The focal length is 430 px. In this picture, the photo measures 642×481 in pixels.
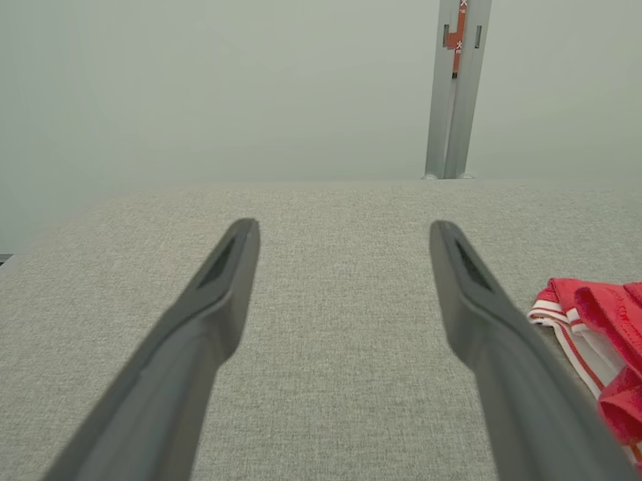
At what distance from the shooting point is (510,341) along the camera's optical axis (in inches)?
2.91

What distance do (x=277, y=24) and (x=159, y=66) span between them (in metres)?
0.211

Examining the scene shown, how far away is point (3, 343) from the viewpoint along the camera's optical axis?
29.4 cm

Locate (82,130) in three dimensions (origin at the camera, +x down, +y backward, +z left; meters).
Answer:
(-0.200, -0.764, 0.431)

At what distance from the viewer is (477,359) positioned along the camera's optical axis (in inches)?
3.17

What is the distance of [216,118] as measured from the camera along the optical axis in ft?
2.455

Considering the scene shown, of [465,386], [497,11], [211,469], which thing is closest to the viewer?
[211,469]

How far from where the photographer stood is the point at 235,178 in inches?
31.68

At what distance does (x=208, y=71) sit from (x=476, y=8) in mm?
446

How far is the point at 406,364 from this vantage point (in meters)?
0.256

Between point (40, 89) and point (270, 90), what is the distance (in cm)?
40.2

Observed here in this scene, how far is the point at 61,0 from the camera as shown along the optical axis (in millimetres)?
644

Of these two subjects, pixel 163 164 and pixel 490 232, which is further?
pixel 163 164

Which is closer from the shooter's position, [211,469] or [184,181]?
[211,469]

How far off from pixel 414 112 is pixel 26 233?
0.819m

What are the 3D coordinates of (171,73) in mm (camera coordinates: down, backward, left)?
(-283, -705, 252)

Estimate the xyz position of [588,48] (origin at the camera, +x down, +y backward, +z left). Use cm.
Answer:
(-31.8, -66.7, -44.4)

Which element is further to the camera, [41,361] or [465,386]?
[41,361]

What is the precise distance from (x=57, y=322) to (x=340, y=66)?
0.566 metres

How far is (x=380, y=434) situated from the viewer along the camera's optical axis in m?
0.223

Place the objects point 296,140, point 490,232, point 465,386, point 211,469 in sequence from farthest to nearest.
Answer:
point 296,140, point 490,232, point 465,386, point 211,469

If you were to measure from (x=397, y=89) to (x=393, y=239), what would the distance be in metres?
0.439

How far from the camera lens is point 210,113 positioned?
74.3 centimetres
